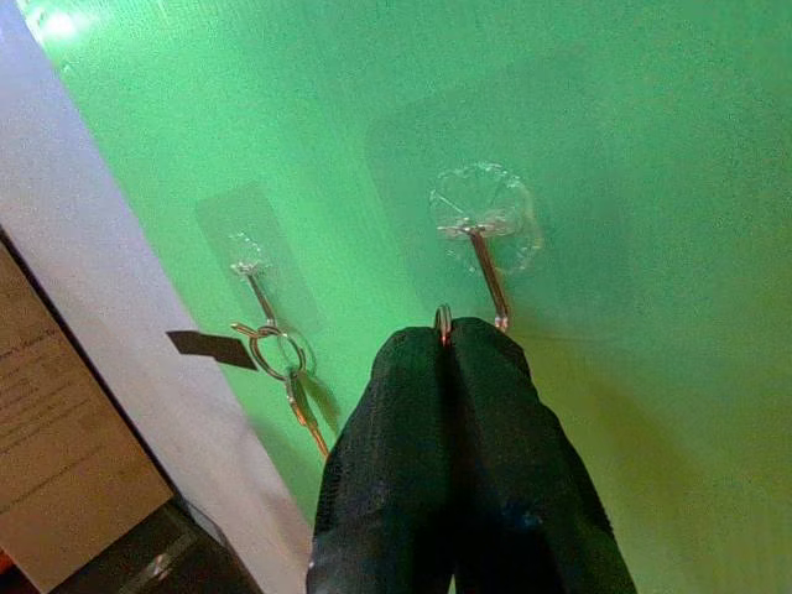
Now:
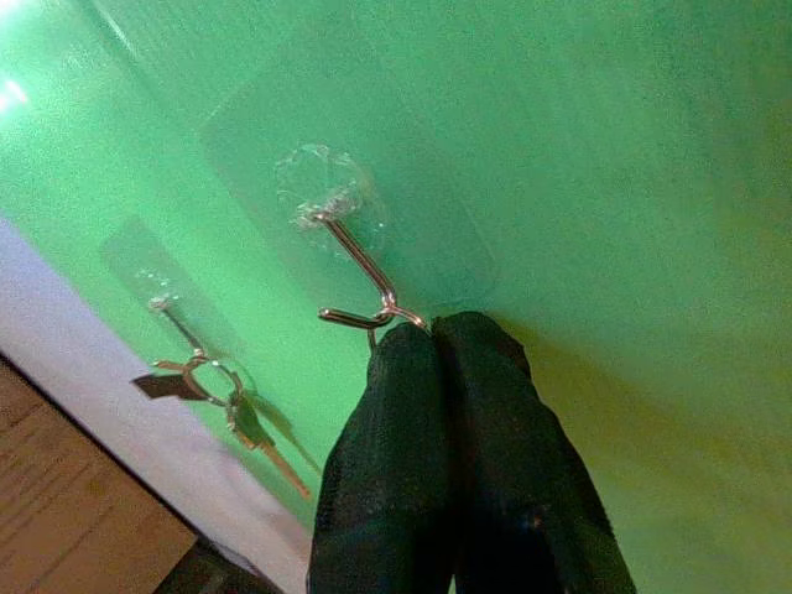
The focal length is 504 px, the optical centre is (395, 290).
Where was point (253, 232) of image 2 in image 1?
[384, 226]
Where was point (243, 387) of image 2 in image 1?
[305, 366]
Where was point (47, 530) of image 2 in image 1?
[35, 453]
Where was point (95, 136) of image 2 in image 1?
[246, 102]
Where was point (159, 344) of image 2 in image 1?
[220, 305]
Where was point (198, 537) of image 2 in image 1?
[174, 494]
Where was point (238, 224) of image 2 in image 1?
[371, 216]
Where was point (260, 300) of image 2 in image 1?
[362, 290]
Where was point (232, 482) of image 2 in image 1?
[239, 450]
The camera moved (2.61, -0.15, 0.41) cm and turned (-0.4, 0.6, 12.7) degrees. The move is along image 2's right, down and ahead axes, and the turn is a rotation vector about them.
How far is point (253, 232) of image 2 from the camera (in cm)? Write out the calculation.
Same point in image 1: (384, 226)
Lens distortion: small
Without the rotation = (384, 226) rotated by (0.4, -0.6, -12.7) degrees = (365, 227)
Disparity in x = 365 - 253 = 112 px
Pixels from centre = 365 - 395 = -30 px
Depth = (focal length * move right - pixels from centre * move ahead) / disparity = (504 * 2.61 - (-30) * 0.41) / 112 = (1315.44 - (-12.3)) / 112 = 1327.74 / 112 = 11.9 cm
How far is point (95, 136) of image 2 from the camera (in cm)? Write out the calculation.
Same point in image 1: (246, 102)
Lens distortion: small
Without the rotation = (246, 102) rotated by (0.4, -0.6, -12.7) degrees = (202, 136)
Disparity in x = 202 - 95 = 107 px
Pixels from centre = 202 - 395 = -193 px
Depth = (focal length * move right - pixels from centre * move ahead) / disparity = (504 * 2.61 - (-193) * 0.41) / 107 = (1315.44 - (-79.13)) / 107 = 1394.57 / 107 = 13.0 cm
